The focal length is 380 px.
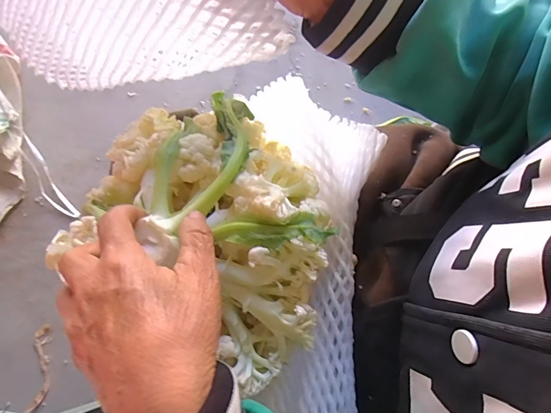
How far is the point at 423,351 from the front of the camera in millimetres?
222

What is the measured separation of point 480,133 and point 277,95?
0.585 feet

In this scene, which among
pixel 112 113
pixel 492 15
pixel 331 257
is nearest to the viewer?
pixel 492 15

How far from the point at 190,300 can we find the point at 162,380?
39 millimetres

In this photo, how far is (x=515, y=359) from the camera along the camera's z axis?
0.548 feet

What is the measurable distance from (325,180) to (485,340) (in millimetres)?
187

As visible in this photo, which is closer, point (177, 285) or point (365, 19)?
point (177, 285)

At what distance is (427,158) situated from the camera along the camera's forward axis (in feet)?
1.32

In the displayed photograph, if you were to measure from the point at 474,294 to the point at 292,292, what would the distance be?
11.3cm

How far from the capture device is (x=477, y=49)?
26.3cm

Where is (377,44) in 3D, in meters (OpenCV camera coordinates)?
(0.072, -0.115, 0.267)

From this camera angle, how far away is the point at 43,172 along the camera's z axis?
830 millimetres

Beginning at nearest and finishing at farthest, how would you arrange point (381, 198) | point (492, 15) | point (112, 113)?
1. point (492, 15)
2. point (381, 198)
3. point (112, 113)

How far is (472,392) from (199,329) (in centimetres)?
13.9

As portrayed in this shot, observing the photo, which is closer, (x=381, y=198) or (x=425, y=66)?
(x=425, y=66)

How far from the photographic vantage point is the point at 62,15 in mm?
325

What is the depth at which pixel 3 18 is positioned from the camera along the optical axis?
36.4 cm

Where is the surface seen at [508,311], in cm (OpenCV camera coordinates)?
(11.6, 5.2, 18.6)

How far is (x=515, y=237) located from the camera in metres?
0.20

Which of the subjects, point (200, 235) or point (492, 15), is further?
point (492, 15)

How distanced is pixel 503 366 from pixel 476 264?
0.06 metres

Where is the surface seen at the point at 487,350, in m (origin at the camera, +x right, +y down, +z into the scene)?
(0.103, 0.070, 0.182)

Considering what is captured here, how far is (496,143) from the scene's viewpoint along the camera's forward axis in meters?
0.31
